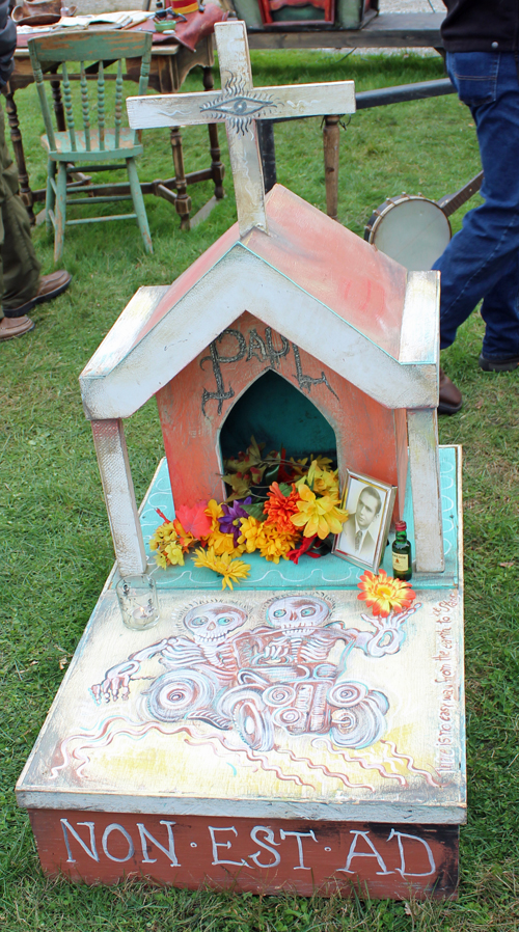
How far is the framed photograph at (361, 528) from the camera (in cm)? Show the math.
Edge pixels: (373, 479), (355, 565)
True size ~ 23.7 cm
Size in pixels = sqrt((373 - 355)**2 + (565 - 479)**2) = 88 px
Focal length ~ 840 px
Depth = focal length * true size / size in pixels = 840 * 23.7 / 88 = 226.2 cm
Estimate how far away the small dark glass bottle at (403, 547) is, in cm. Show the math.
Edge pixels: (400, 520), (402, 580)
True size ~ 15.6 cm
Size in pixels = sqrt((402 - 400)**2 + (580 - 520)**2) = 60 px
Depth = focal length * true size / size in pixels = 840 * 15.6 / 60 = 218.4 cm
